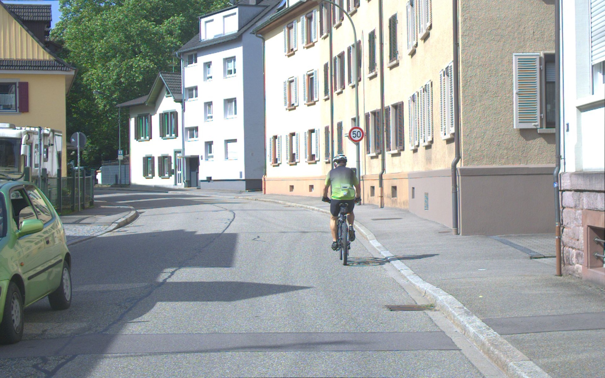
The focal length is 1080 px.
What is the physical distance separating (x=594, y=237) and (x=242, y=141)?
6268 cm

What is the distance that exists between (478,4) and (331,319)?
12618 mm

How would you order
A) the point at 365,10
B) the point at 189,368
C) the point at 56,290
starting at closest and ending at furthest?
the point at 189,368, the point at 56,290, the point at 365,10

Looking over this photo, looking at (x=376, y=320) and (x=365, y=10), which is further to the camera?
(x=365, y=10)

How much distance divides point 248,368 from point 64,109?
4053 centimetres

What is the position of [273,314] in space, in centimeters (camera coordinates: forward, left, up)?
(1144, 29, -136)

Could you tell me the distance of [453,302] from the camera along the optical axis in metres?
11.5

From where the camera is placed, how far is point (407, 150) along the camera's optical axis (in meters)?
34.6

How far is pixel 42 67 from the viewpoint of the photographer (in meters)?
46.7

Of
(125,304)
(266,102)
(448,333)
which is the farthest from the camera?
(266,102)

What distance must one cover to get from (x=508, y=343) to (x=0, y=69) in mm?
40605

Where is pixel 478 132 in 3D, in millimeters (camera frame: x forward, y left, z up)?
(22043, -3638, 1066)

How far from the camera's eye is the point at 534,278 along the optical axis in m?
14.1

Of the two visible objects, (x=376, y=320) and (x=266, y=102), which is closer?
(x=376, y=320)

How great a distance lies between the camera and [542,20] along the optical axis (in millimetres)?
22029

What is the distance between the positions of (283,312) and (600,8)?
17.0ft

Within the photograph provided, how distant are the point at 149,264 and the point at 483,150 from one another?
25.3 feet

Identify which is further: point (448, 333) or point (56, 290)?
point (56, 290)

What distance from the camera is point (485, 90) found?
22.1m

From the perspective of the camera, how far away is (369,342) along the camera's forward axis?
9.51m

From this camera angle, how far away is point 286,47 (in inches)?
2326

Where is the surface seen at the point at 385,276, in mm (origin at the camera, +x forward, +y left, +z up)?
(15462, -1219, -1304)

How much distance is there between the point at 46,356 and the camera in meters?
8.93
